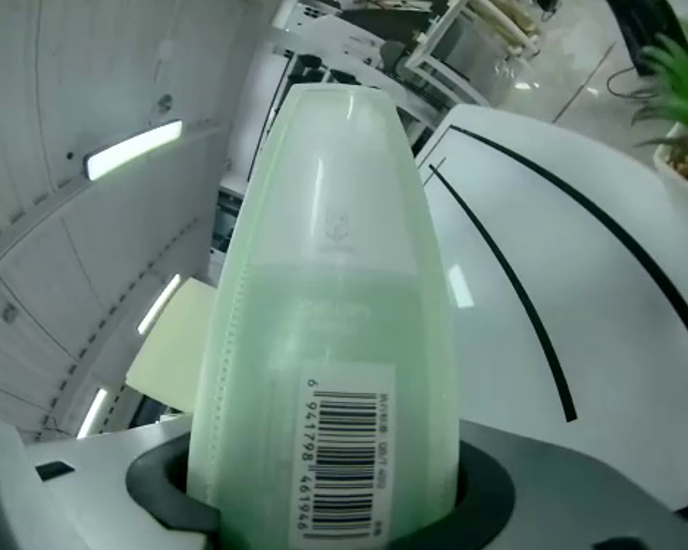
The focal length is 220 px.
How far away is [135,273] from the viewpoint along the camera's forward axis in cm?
243.7

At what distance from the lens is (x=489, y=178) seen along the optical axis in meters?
0.223

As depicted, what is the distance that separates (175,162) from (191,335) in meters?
3.297

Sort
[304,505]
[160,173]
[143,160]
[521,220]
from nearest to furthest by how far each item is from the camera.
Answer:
[304,505], [521,220], [143,160], [160,173]

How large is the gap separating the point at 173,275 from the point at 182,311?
4.353 metres

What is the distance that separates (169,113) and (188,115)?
16.47 inches

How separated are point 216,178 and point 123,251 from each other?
7.068 ft

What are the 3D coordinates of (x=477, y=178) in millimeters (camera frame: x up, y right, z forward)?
(117, 159, 241)

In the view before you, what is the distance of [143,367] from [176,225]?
397.1 centimetres

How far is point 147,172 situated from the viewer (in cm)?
194.4

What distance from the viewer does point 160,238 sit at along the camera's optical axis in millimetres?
2831

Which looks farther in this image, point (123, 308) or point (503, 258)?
point (123, 308)

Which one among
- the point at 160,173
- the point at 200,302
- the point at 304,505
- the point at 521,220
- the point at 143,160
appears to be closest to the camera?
the point at 304,505

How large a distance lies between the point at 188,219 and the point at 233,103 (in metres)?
2.150

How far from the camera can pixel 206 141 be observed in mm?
2916

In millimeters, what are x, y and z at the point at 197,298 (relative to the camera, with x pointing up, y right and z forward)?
(-43, -293, 389)

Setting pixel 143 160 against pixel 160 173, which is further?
pixel 160 173

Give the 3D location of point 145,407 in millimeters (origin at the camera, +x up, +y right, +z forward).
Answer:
(-2647, -4041, 3045)

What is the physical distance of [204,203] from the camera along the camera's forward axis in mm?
3732

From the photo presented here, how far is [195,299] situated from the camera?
1.263ft

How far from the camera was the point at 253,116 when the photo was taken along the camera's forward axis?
6.696 m

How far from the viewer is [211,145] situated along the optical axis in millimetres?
3151
